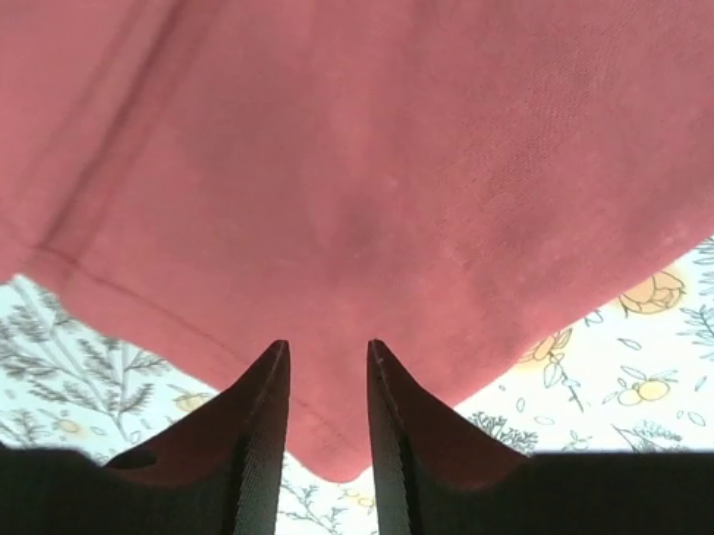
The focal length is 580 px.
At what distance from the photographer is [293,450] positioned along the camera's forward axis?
0.238 metres

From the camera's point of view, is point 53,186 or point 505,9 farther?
point 53,186

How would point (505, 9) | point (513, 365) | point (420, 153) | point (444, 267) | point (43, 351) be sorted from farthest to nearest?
1. point (43, 351)
2. point (513, 365)
3. point (444, 267)
4. point (420, 153)
5. point (505, 9)

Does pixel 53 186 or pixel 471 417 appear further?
pixel 471 417

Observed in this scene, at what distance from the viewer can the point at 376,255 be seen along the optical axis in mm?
174

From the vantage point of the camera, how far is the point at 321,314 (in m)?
0.190

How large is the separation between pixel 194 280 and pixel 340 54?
0.089m

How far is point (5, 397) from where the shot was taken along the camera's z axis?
0.241m

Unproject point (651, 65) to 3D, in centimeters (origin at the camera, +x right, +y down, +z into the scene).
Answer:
(6.7, -4.6, 13.3)

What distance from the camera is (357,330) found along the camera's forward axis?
0.193 meters

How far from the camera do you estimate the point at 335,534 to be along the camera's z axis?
279 mm

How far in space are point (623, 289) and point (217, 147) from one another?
0.123 meters

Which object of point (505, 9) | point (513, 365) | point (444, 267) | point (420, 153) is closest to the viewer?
point (505, 9)

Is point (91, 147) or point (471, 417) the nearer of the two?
point (91, 147)

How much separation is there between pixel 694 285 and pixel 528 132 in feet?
0.229

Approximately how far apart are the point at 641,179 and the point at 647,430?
10.3cm

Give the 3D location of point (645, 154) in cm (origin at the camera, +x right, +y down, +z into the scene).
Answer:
(7.2, -2.8, 14.6)

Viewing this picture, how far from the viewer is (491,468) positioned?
0.070 metres

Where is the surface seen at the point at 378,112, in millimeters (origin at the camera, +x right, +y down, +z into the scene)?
(5, -39, 146)

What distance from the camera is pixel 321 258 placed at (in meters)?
0.176

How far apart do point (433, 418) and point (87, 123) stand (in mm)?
126

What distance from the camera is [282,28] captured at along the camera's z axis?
0.136m

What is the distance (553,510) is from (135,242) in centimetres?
17.0
